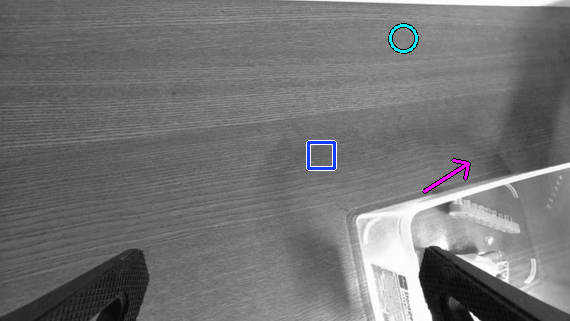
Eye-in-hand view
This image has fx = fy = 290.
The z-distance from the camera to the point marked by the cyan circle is 40 cm.
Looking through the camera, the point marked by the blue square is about 34 cm away.
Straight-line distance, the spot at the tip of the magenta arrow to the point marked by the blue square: 23 cm.
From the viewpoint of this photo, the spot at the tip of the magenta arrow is 41 cm away.
